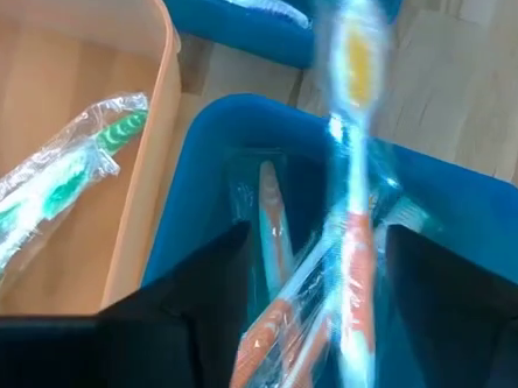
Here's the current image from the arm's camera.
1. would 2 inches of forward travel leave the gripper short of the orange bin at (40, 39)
Yep
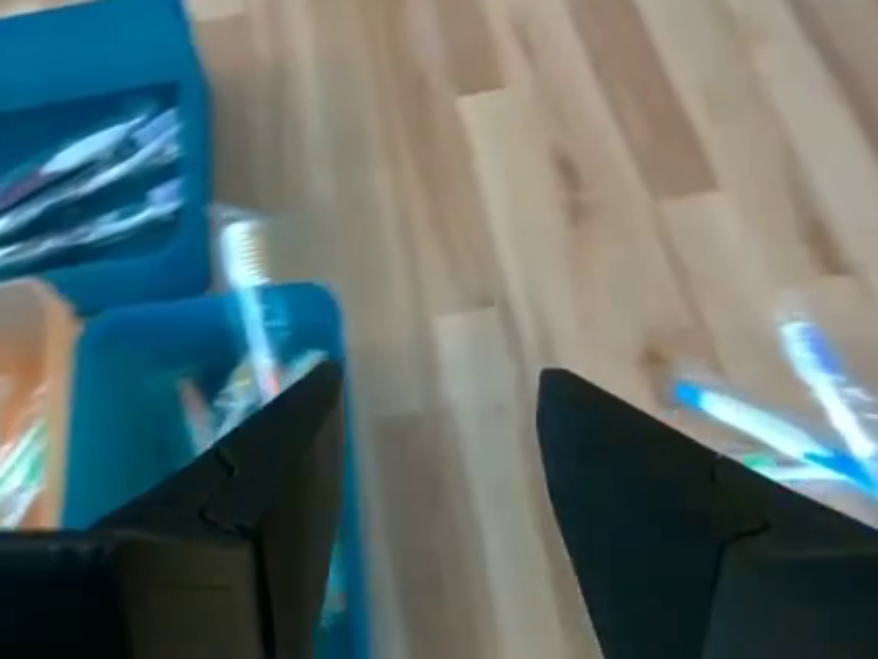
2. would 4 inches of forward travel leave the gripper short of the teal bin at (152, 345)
Yep
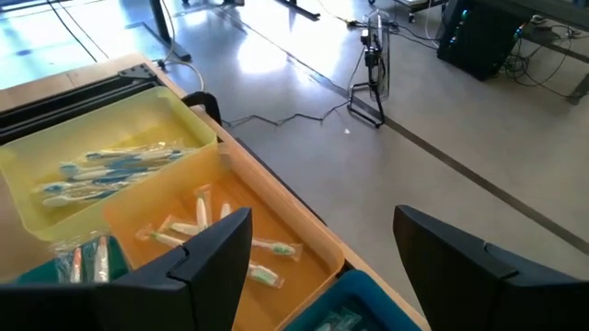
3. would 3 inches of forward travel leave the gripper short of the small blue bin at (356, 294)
Yep
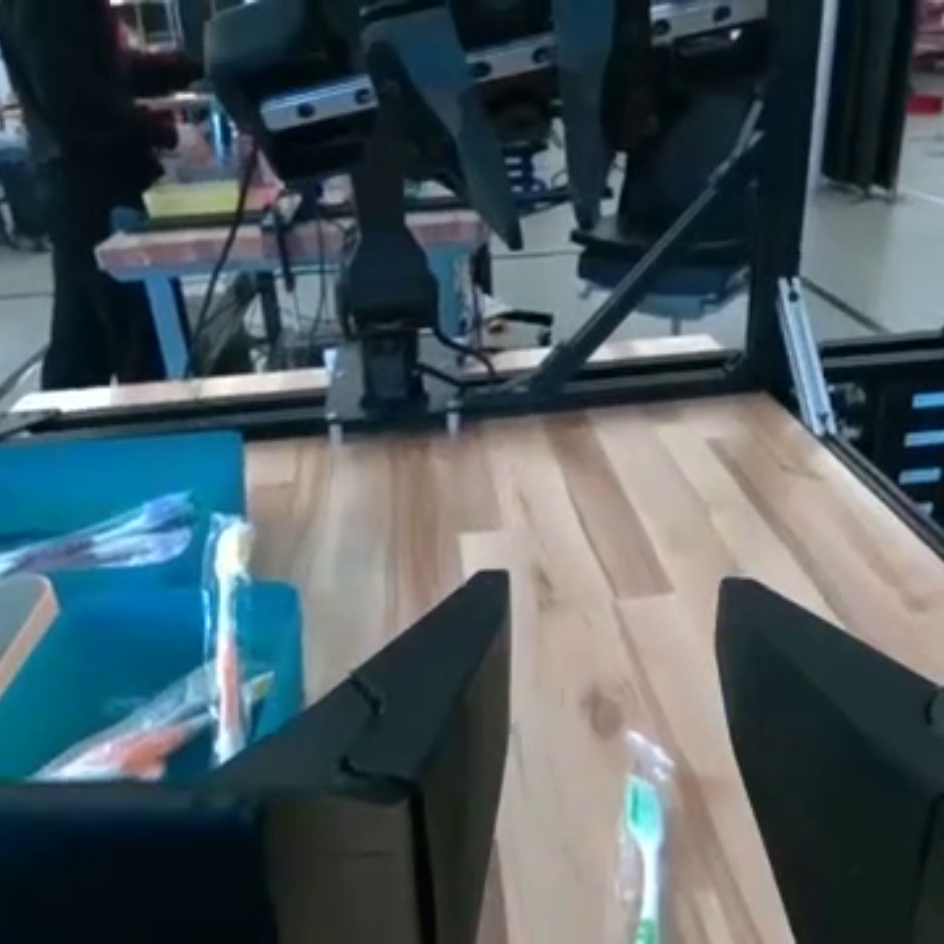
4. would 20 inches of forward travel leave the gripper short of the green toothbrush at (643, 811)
Nope
